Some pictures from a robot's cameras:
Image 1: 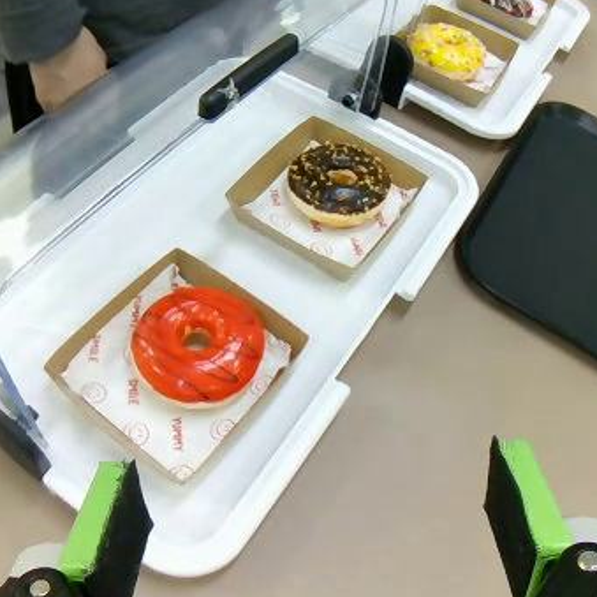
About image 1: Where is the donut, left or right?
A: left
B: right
A
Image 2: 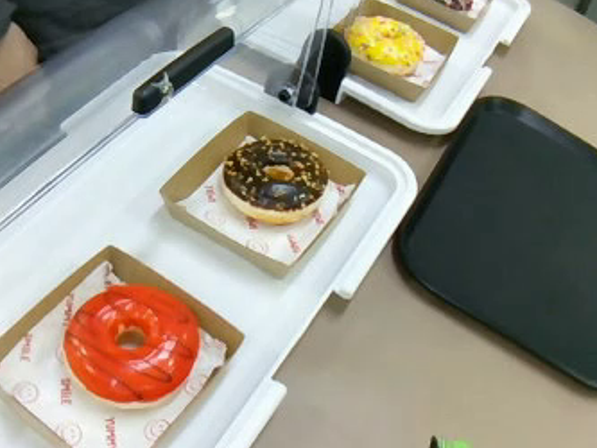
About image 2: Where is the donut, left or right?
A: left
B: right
A
